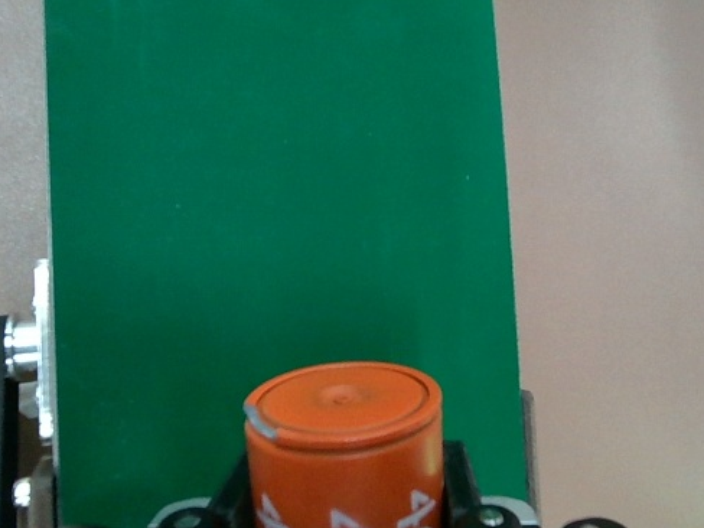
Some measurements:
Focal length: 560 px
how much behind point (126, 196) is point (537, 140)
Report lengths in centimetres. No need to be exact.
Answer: 15
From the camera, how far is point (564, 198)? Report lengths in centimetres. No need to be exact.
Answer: 31
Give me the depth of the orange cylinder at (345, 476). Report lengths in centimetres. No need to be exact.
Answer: 11
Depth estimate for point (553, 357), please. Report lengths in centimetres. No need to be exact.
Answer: 30
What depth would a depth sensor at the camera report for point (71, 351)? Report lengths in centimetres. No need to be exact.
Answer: 15
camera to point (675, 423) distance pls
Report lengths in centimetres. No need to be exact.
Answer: 33
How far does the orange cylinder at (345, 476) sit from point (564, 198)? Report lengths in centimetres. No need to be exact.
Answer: 25
